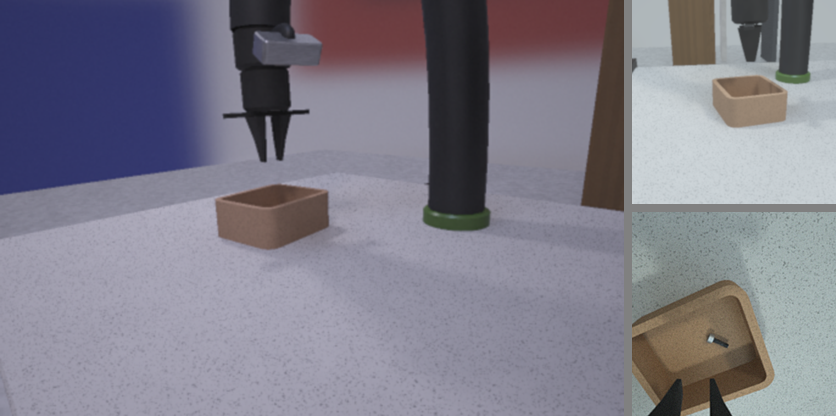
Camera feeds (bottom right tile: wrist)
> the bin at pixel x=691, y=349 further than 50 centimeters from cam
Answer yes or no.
No
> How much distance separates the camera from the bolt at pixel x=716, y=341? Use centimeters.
Roughly 21.3 centimeters from the viewpoint.
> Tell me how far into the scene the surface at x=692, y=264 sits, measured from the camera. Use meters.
Looks like 0.202 meters.
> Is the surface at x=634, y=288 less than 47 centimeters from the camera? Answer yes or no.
Yes
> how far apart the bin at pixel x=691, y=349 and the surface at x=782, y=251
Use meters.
Just about 0.140 meters.
